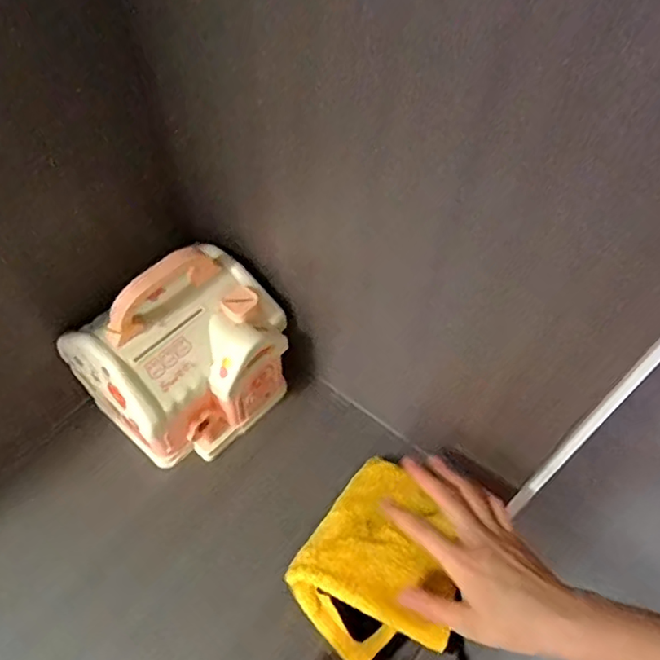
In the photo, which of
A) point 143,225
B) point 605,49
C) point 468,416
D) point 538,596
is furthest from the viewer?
point 143,225

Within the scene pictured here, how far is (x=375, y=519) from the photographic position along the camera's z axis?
1.734ft

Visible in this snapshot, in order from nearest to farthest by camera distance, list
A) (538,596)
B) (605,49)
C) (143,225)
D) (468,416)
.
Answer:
1. (605,49)
2. (538,596)
3. (468,416)
4. (143,225)

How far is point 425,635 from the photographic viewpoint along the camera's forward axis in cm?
46.4

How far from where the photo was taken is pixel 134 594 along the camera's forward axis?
2.084 feet

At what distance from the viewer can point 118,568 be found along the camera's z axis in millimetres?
640

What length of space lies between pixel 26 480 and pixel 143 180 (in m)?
0.352

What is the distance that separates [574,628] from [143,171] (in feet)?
1.786

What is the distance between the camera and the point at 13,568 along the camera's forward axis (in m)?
0.591

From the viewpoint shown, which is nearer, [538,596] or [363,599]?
[538,596]

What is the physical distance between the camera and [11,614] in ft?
1.874

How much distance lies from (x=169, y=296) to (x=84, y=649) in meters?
0.381

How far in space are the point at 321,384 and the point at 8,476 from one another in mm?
354

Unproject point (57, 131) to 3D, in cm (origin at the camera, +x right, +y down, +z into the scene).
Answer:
(-26.3, -19.1, 54.7)

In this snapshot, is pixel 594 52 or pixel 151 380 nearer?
pixel 594 52

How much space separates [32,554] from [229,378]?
302 millimetres

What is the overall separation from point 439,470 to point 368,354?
0.131 metres

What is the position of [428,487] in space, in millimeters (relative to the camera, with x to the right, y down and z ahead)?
(84, 135, 485)

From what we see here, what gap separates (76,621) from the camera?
60.0 centimetres

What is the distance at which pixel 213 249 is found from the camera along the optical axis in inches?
22.97

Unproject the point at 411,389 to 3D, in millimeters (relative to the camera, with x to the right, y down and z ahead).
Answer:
(80, 58, 556)

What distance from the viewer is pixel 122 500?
2.174ft

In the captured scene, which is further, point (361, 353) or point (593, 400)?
point (361, 353)
